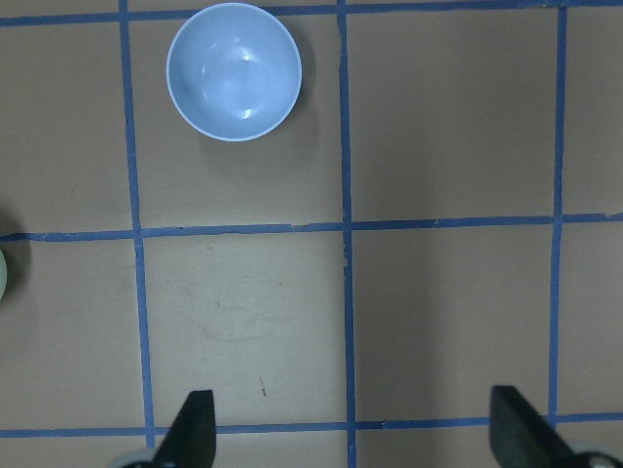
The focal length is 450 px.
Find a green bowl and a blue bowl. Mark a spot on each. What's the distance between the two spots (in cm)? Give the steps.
Green bowl: pixel (3, 274), depth ≈ 50.6 cm
Blue bowl: pixel (235, 71), depth ≈ 49.8 cm
Offset in the image plane ≈ 34.5 cm
Depth offset = 50.6 - 49.8 = 0.8 cm
Total distance = sqrt(offset in the image plane^2 + depth offset^2) = sqrt(34.5^2 + 0.8^2) = 34.5 cm
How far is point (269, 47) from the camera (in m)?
0.479
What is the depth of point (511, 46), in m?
0.503
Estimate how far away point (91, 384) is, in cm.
54.1
